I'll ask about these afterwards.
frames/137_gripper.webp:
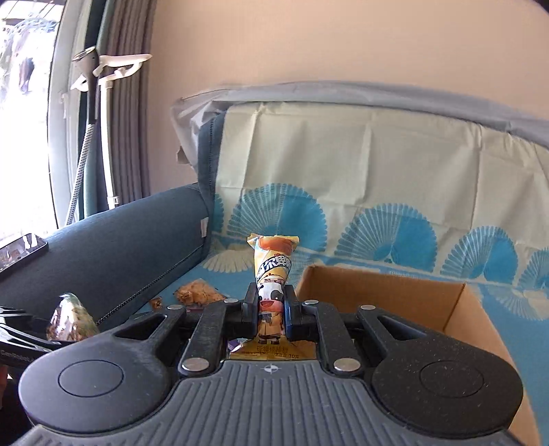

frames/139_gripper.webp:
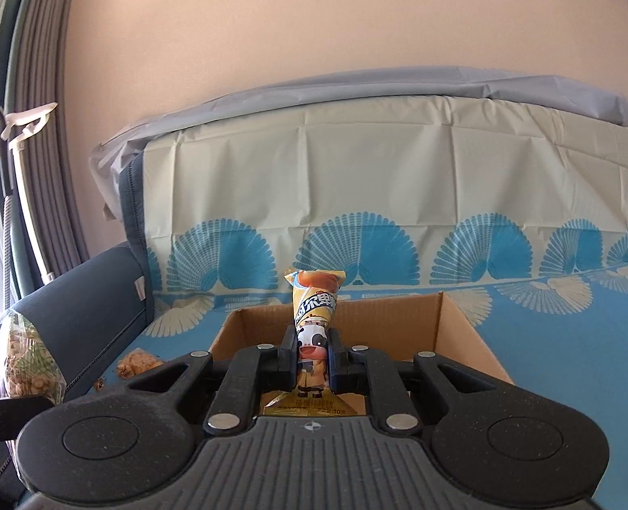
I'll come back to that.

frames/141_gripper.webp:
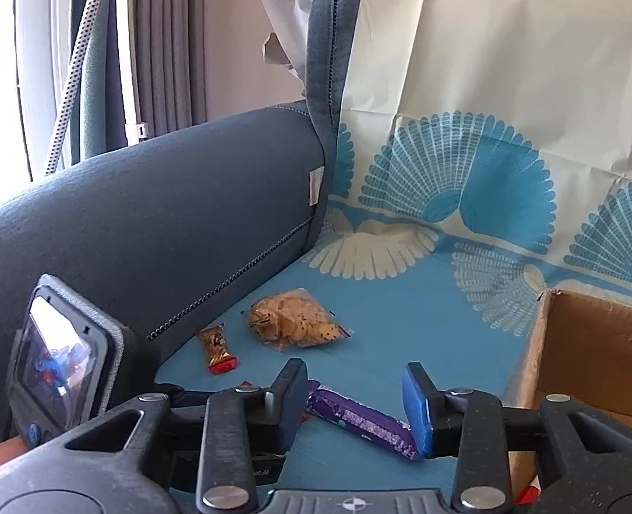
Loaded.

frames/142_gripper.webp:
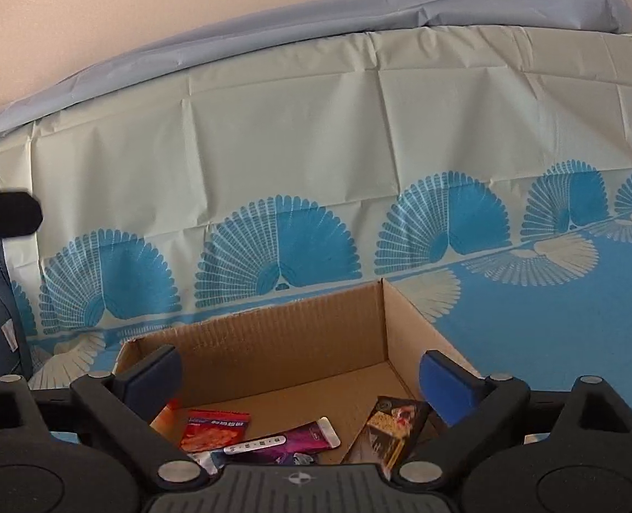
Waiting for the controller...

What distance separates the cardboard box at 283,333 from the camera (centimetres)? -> Around 41.4 cm.
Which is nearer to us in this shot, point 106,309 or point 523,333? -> Point 523,333.
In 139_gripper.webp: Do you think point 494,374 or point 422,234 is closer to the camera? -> Point 494,374.
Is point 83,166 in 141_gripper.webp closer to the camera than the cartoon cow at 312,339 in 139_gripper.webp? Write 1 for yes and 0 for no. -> 0
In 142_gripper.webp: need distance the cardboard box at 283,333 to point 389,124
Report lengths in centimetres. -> Around 42.0 cm.
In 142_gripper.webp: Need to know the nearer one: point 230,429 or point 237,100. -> Point 230,429.
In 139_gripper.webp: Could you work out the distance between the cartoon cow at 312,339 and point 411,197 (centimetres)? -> Around 54.0 cm.
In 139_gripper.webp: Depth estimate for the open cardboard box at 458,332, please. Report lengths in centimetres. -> Around 31.0 cm.
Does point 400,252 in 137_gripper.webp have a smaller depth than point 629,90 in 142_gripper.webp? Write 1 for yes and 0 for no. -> 1
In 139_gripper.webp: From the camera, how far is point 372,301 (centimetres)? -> Around 36.7 cm.
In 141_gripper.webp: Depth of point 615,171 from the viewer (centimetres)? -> Around 43.8 cm.
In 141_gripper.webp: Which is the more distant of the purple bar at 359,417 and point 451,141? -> Point 451,141.
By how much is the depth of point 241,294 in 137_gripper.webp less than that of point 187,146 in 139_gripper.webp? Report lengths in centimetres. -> 10.1 cm.
